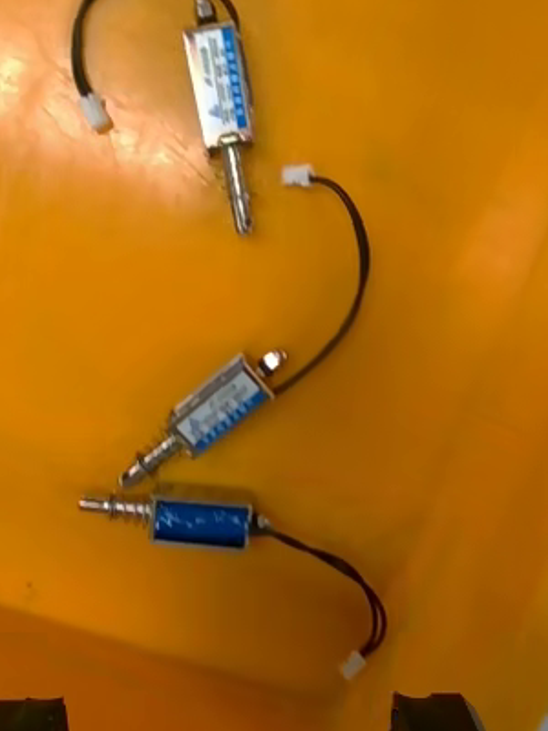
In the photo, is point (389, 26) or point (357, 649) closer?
point (389, 26)

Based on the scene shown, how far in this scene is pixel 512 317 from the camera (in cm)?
21.7

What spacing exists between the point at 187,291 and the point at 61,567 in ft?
0.32

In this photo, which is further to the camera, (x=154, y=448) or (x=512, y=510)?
(x=154, y=448)

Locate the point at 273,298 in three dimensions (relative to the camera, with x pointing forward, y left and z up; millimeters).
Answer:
(211, 0, 19)

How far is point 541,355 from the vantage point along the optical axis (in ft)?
0.65

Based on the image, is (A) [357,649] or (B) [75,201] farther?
(A) [357,649]

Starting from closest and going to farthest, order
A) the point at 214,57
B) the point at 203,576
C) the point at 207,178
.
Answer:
the point at 214,57 → the point at 207,178 → the point at 203,576

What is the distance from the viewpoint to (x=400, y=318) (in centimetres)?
21.5

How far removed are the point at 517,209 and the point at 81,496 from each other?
15.6 cm

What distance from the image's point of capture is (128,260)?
8.09 inches

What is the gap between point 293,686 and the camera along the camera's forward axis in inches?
9.32

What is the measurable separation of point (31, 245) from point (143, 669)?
13.5 cm

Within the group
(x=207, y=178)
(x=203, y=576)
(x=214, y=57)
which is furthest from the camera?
(x=203, y=576)

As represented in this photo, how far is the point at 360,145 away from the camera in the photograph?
0.671 feet

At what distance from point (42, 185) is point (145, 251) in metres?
0.03

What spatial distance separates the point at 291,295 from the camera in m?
0.21

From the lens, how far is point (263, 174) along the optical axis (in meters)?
0.20

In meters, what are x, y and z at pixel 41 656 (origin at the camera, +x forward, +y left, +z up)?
(0.211, 0.071, -0.088)

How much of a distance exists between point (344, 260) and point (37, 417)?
0.336 ft

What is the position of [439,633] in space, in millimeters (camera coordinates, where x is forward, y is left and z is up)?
(197, -45, -73)

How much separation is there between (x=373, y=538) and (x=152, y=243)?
0.373ft

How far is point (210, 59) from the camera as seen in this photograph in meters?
0.18
